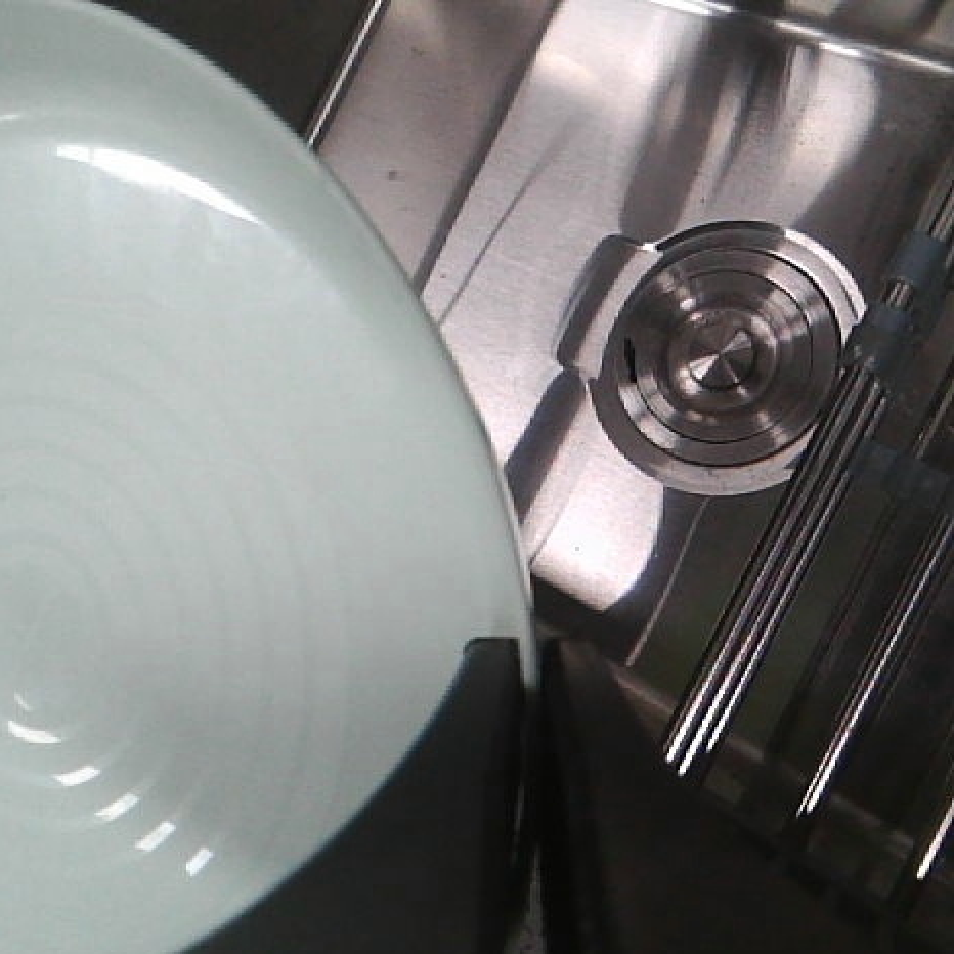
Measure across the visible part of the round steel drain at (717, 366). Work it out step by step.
Real span ≈ 13.9 cm
Opposite edges: (661, 479), (786, 230)
Apparent span = √((786 − 661)² + (479 − 230)²) = 279 px
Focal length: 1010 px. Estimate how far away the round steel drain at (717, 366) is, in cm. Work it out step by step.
Distance = focal length × real span ÷ apparent span = 1010 × 13.9 ÷ 279 = 50.3 cm
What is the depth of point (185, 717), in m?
0.143
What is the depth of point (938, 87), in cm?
48.4
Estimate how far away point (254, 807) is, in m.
0.140
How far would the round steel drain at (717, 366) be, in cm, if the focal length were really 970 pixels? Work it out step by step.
Distance = focal length × real span ÷ apparent span = 970 × 13.9 ÷ 279 = 48.3 cm
